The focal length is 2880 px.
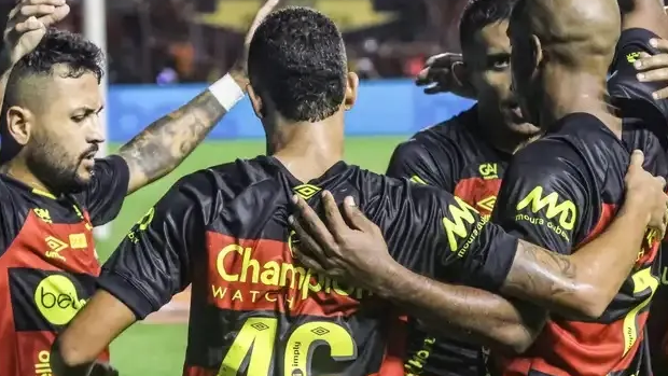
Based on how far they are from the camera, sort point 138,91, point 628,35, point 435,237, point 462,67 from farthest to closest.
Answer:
1. point 138,91
2. point 462,67
3. point 628,35
4. point 435,237

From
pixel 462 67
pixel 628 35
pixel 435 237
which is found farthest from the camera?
pixel 462 67

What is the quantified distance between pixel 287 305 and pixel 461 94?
3.27 meters

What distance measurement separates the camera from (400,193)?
6.64 metres

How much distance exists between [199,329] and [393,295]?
0.51 m

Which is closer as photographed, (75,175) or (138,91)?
(75,175)

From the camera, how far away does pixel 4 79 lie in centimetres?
729

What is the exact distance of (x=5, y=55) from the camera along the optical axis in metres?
7.16

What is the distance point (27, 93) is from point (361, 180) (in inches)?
78.7

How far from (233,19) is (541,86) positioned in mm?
43246

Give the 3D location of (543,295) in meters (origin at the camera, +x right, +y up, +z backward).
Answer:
(0.47, -0.24, -6.44)

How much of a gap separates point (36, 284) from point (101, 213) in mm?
1202

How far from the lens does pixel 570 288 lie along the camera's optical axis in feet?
21.0

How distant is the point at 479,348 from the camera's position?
863cm

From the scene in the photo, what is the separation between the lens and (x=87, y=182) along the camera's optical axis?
8.65 m

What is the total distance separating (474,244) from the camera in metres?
6.52

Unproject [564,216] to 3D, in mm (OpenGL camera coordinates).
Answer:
(527, -64, -6605)

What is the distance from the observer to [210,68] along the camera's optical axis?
48.5m

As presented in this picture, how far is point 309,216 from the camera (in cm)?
638

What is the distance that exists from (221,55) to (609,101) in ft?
137

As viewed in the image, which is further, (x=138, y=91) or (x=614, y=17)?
(x=138, y=91)

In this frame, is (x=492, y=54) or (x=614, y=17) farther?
(x=492, y=54)

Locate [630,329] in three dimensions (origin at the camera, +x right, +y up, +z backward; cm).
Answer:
(72, -34, -701)
